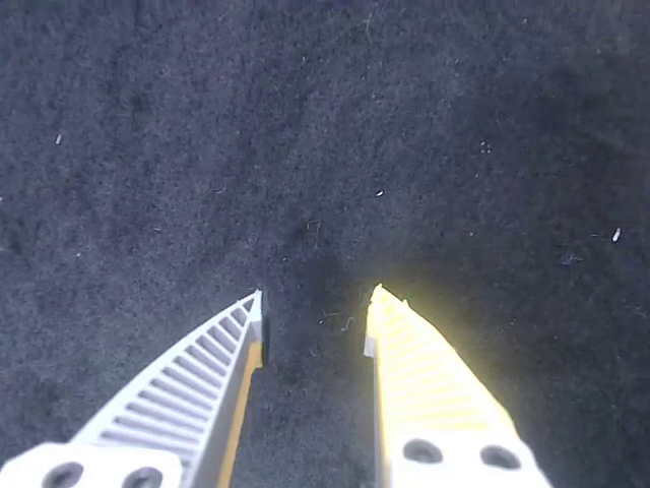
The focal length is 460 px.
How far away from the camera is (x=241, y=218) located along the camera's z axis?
145 mm

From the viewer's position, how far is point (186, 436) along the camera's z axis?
7.9 cm

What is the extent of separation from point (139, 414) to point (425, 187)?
0.101 meters

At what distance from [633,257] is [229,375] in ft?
0.424

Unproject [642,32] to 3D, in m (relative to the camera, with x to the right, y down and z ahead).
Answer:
(0.100, -0.062, 0.139)

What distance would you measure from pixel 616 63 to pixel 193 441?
15.5 cm

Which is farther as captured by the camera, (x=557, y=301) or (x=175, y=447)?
(x=557, y=301)

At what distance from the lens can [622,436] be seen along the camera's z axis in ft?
0.490

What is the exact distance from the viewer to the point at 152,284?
14.7 centimetres

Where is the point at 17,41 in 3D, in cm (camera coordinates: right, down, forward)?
(-9.1, -6.0, 14.2)

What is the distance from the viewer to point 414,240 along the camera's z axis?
0.145m

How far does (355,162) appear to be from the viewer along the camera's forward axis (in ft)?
0.471

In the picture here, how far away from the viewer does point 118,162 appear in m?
0.144

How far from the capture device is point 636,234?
14.4 cm

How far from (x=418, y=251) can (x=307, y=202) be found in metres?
0.038

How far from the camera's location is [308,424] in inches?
5.91

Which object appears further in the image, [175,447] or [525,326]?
[525,326]

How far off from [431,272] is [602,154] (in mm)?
63

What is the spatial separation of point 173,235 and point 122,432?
0.076 meters

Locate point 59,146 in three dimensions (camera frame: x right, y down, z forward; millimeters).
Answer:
(-79, -28, 144)

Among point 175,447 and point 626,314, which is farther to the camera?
point 626,314
